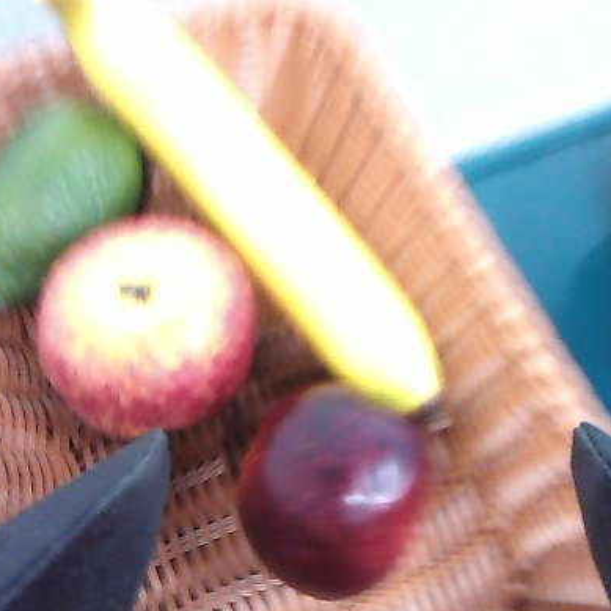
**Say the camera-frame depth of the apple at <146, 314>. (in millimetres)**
217 millimetres.

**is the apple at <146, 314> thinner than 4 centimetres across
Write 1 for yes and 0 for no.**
0

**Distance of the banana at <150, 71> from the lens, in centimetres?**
25.2 centimetres.

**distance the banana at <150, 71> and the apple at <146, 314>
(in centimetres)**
9.1 centimetres.

